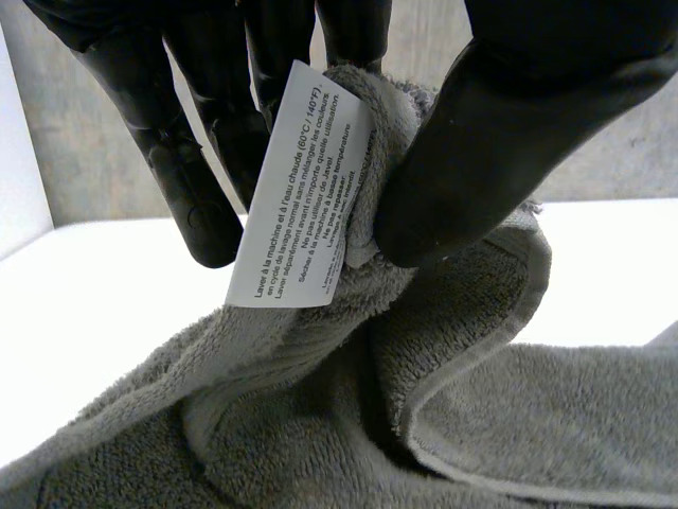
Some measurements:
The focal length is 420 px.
I want to know how far the spot at x=46, y=233 is from the spot at x=110, y=159. (in centimetres) Answer in JSON. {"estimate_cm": 13.8}
i need the depth for the spot at x=110, y=159
(in centimetres) Answer in JSON. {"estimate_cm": 61.0}
How far does the camera sit from the spot at x=122, y=155? (in centimetres) Answer in JSON. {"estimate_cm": 61.1}
please estimate depth for the spot at x=617, y=136
(in centimetres) Answer in JSON. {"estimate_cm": 73.4}
Find which of the spot at x=643, y=137 and the spot at x=46, y=233 lies farther from the camera. Answer in JSON. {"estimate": "spot at x=643, y=137"}
does the spot at x=49, y=98 sit further than 80 centimeters away from the lens
Answer in JSON. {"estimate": false}
distance from camera to the spot at x=118, y=136? (in centimetres) Answer in JSON. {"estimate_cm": 60.1}
